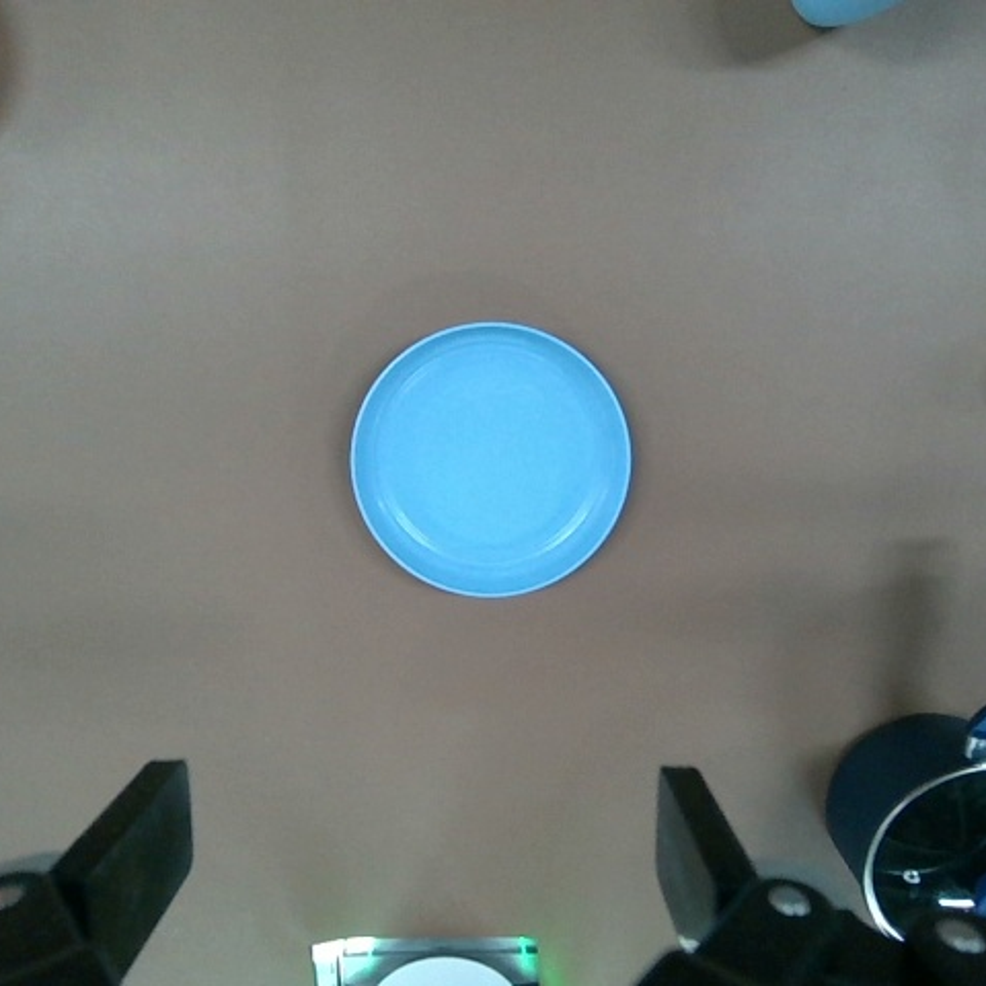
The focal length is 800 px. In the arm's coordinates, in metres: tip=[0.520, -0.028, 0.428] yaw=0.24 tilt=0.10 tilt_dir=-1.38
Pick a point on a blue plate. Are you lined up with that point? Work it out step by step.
Blue plate: pixel (489, 442)
Going straight down, the gripper lands at: (465, 455)
Gap right in the picture ≈ 0.018 m
Gap up in the picture ≈ 0.009 m
Picture right, in the arm's axes = (cos(yaw), sin(yaw)) = (cos(0.24), sin(0.24)) = (0.971, 0.238)
Picture up, in the arm's axes = (-sin(yaw), cos(yaw)) = (-0.238, 0.971)
Move = gap right · picture right + gap up · picture up = 0.018 · (0.971, 0.238) + 0.009 · (-0.238, 0.971) = (0.015, 0.013) m
New position = tip + move = (0.520, -0.028) + (0.015, 0.013) = (0.535, -0.015) m
Distance to move = √(0.015² + 0.013²) = 0.01985 m
Lined up (within 0.02 m)? 0.01985 < 0.02, so yes
